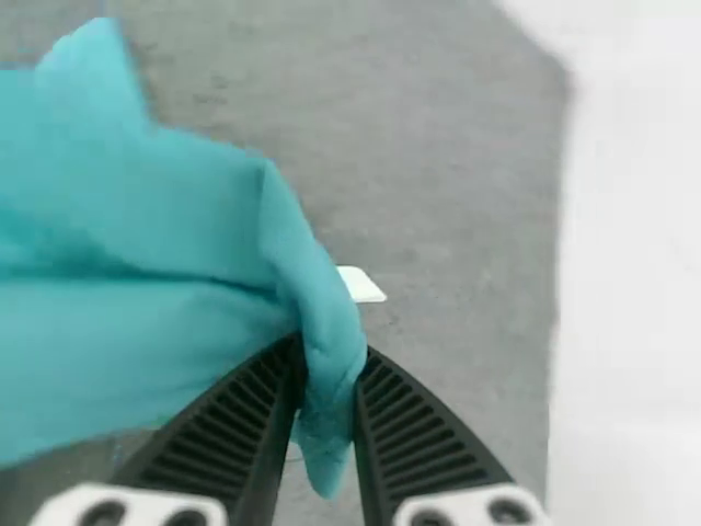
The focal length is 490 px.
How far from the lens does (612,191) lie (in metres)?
0.53

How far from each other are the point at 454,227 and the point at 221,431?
0.38 m

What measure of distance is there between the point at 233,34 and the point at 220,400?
301mm

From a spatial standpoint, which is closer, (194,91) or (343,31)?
(194,91)

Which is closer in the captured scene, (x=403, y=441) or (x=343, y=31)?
(x=403, y=441)

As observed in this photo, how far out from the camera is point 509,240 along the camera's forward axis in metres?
0.50

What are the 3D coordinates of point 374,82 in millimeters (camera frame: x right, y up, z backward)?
(10, 149, -409)

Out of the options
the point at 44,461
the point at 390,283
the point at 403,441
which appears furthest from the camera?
the point at 390,283

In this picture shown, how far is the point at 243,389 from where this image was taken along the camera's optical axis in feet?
0.35

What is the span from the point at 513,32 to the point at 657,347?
359mm

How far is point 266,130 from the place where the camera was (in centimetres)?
34.3

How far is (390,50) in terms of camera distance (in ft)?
1.40

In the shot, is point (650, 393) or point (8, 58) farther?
point (650, 393)

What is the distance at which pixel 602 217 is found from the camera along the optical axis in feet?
1.75

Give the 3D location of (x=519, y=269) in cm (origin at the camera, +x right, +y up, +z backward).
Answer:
(16.1, -0.6, -50.3)

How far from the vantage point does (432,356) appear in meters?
0.41

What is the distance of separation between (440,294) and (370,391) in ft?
1.07

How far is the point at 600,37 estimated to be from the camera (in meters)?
0.57

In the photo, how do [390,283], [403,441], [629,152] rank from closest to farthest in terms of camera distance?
[403,441]
[390,283]
[629,152]

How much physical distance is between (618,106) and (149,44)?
490 mm

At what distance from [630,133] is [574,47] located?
129 mm

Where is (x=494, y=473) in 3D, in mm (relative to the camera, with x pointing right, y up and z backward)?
(23, -36, -84)

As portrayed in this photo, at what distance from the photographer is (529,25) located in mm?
563
